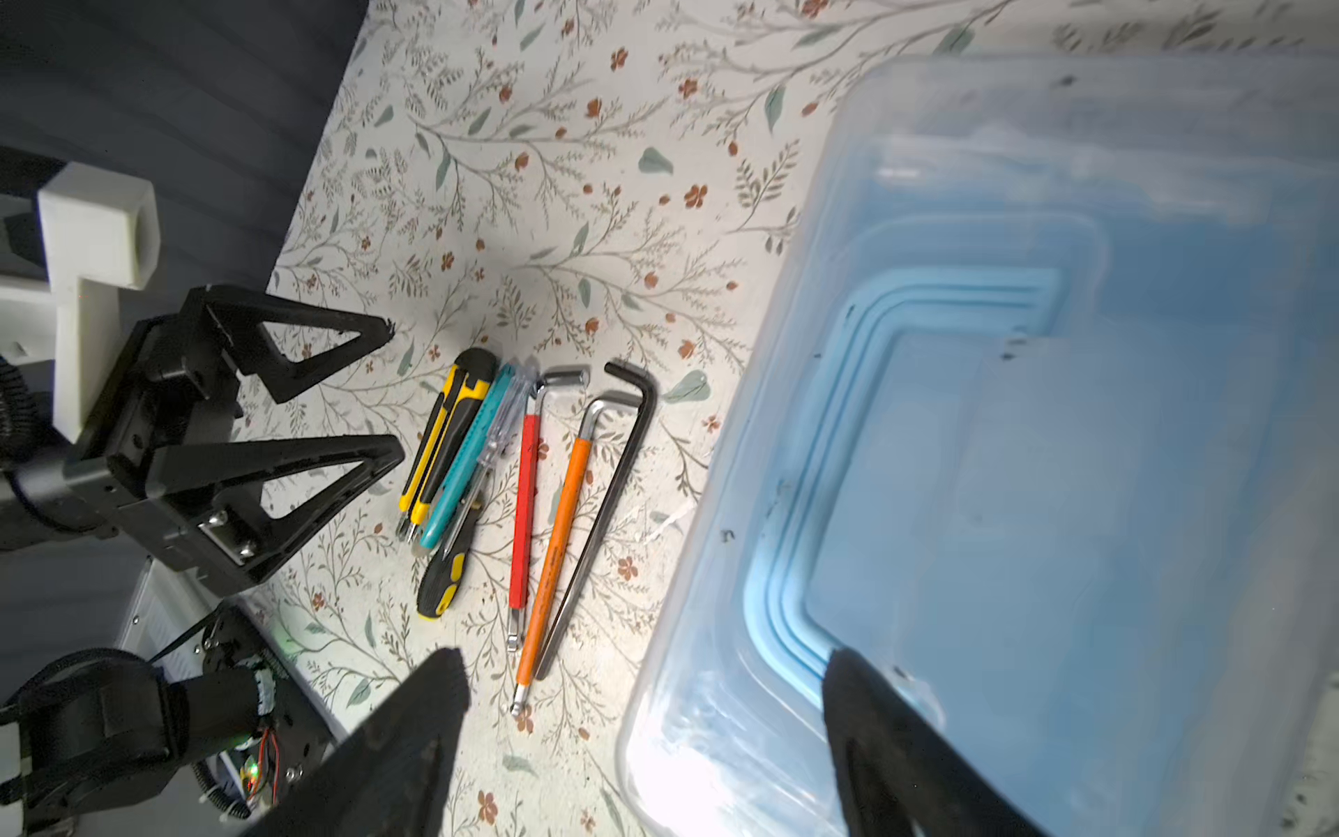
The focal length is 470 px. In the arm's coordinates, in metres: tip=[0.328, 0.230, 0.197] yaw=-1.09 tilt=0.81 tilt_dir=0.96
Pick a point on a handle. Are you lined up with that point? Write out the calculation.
Handle: pixel (523, 533)
Where the gripper would land if lowered vertically: (787, 579)
Error right in the picture ≈ -0.178 m
Error up in the picture ≈ 0.024 m
Picture right, in the arm's axes = (cos(yaw), sin(yaw)) = (cos(-1.09), sin(-1.09)) = (0.462, -0.887)
Picture up, in the arm's axes = (-sin(yaw), cos(yaw)) = (0.887, 0.462)
Move = error right × picture right + error up × picture up = -0.178 × (0.462, -0.887) + 0.024 × (0.887, 0.462) = (-0.061, 0.169) m
Goal = tip + move = (0.328, 0.230) + (-0.061, 0.169) = (0.267, 0.399) m
Length of the move = √((-0.061)² + 0.169²) = 0.180 m
Lined up (within 0.02 m)? 0.180 ≥ 0.02, so no
